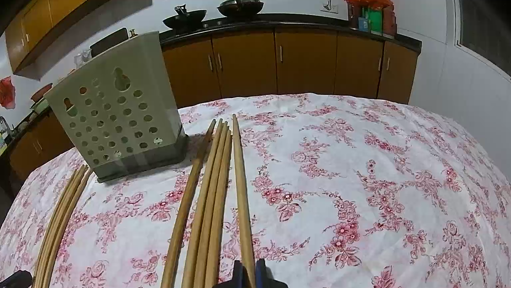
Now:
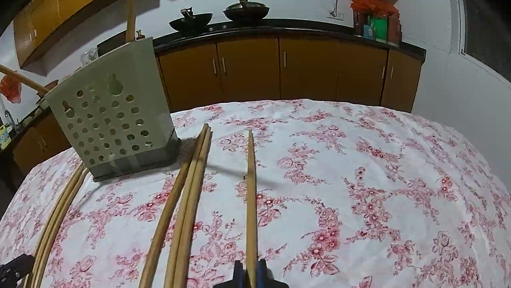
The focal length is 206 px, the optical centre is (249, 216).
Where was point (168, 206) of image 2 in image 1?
[184, 204]
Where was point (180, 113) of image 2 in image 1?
[184, 110]
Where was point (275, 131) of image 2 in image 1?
[284, 126]
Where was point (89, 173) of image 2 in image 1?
[92, 174]
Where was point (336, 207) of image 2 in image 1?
[353, 200]
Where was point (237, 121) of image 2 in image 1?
[245, 116]
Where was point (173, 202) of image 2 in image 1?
[189, 200]
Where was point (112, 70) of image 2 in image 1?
[118, 65]
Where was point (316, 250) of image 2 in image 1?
[338, 242]
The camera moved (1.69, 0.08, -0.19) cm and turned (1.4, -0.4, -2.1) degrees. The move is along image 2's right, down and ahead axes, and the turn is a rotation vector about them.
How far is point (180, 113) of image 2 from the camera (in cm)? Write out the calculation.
In image 1: (184, 110)
Lens distortion: too large to triangulate
Depth by eye ≈ 30.8 cm
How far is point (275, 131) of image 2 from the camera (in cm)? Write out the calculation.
In image 1: (284, 126)
Lens distortion: too large to triangulate
Depth by eye ≈ 24.1 cm
